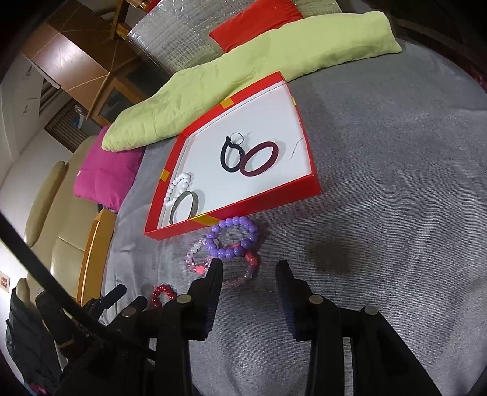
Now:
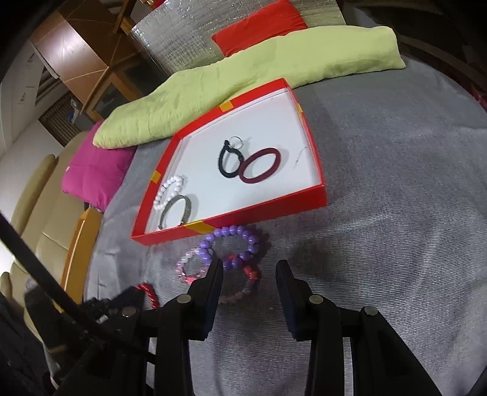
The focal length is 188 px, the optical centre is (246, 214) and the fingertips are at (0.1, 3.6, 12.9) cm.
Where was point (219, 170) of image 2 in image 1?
[222, 165]
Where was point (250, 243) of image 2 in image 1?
[250, 232]
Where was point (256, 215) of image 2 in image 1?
[255, 206]
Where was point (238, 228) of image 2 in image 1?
[240, 218]
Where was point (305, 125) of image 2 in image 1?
[298, 118]
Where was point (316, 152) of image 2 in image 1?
[307, 143]
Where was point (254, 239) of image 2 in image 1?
[254, 228]
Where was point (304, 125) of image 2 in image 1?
[298, 117]
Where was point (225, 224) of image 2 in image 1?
[228, 215]
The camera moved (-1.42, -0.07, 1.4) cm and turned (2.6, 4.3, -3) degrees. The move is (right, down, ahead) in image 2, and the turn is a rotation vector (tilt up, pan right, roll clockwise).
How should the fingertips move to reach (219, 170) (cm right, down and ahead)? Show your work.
Match in image 1: (222, 165)
Lens distortion: small
With the camera's turn undone = (222, 165) rotated by (-2.6, -4.3, 3) degrees = (210, 172)
Parallax in x = 210 - 219 = -9 px, too small to triangulate
Estimated depth ≈ 23.0 cm
Right of the camera ≈ -3.5 cm
Down from the camera ≈ -5.6 cm
Offset = (right, down, depth) - fingertips = (-3.5, -5.6, 23.0) - (0.1, 3.6, 12.9) = (-3.6, -9.2, 10.1) cm
Is that point where the fingertips would close? no
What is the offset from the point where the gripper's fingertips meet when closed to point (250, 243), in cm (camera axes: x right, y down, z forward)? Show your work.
Match in image 1: (250, 232)
Lens distortion: small
With the camera's turn undone = (250, 232) rotated by (-2.6, -4.3, 3) degrees = (235, 241)
Parallax in x = 235 - 250 = -15 px
Pixels from centre = 235 - 246 = -11 px
Depth = (focal length · move right - pixels from centre · move ahead) / parallax = (188 · (-1.42) - (-11) · 1.4) / (-15) = (-266.96 - (-15.4)) / (-15) = -251.56 / (-15) = 16.8 cm
Right of the camera = (x - centre x) · depth / focal length = (250 - 246) · 16.8 / 188 = 0.4 cm
Down from the camera = (y - centre y) · depth / focal length = (243 - 214) · 16.8 / 188 = 2.6 cm
Offset = (right, down, depth) - fingertips = (0.4, 2.6, 16.8) - (0.1, 3.6, 12.9) = (0.3, -1.0, 3.9) cm
Is that point where the fingertips would close? no
